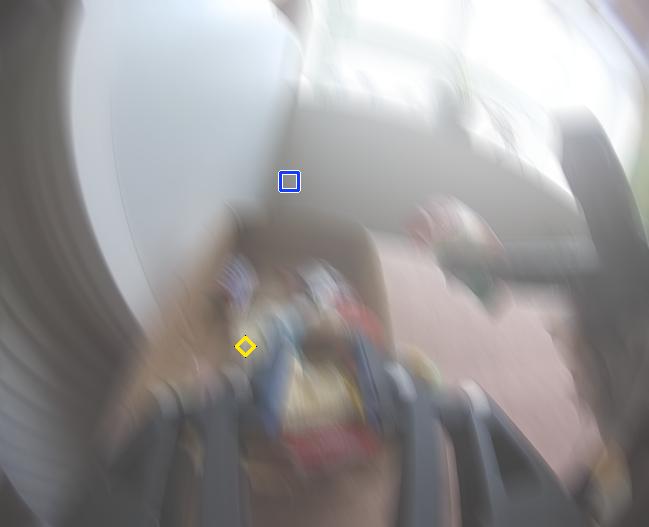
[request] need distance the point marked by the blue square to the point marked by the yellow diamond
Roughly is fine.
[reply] 0.66 metres
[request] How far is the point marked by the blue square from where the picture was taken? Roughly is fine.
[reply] 0.75 metres
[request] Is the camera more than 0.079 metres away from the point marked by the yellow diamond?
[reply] yes
